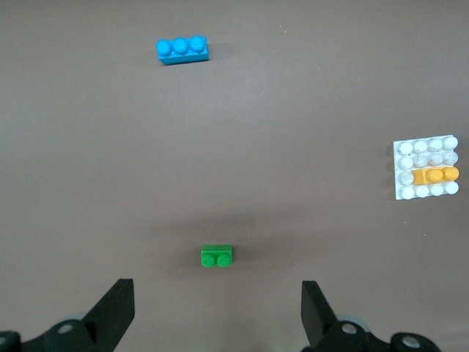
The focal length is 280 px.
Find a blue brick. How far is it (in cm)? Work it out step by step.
Position in the image: (181, 50)
Edges: (157, 52), (207, 47)
Span in the image = sqrt((207 - 157)^2 + (52 - 47)^2) = 50 px
Physical span ≈ 9.3 cm
Distance from the camera = focal length * physical span / span in the image = 280 * 9.3 / 50 = 52.1 cm
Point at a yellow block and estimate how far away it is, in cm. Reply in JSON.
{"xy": [423, 176], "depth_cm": 57.4}
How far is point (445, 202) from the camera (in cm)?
62.0
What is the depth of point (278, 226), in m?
0.618
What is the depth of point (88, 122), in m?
0.585
